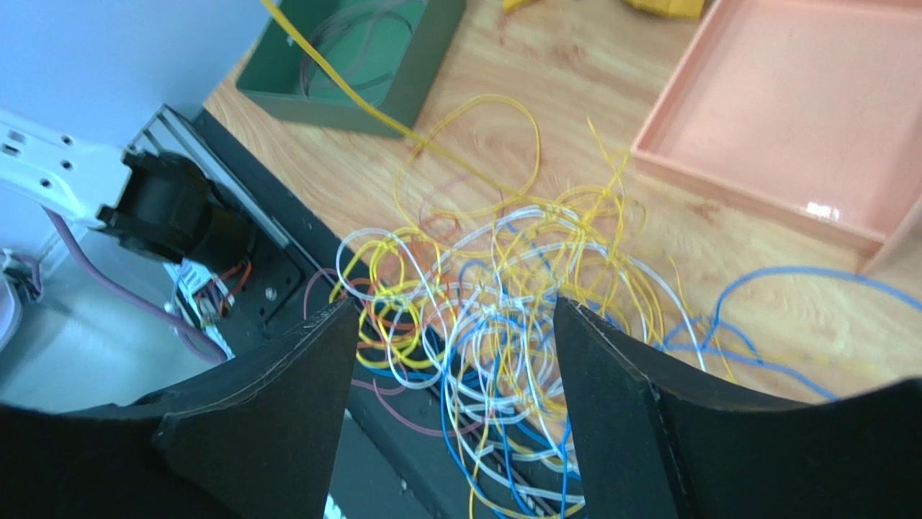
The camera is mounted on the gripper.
how much further forward from the gripper tips to the pink tray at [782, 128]
I need it in cm. Roughly is fine.
Answer:
About 21 cm, forward only.
What's the horizontal offset of the pink tray from the tool tip in this view? I need it in cm. Roughly is fine.
Answer:
My estimate is 24 cm right.
